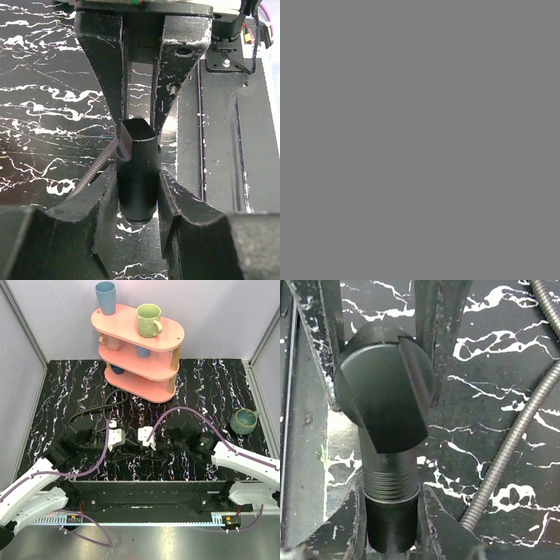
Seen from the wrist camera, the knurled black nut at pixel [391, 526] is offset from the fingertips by 2 millimetres left.
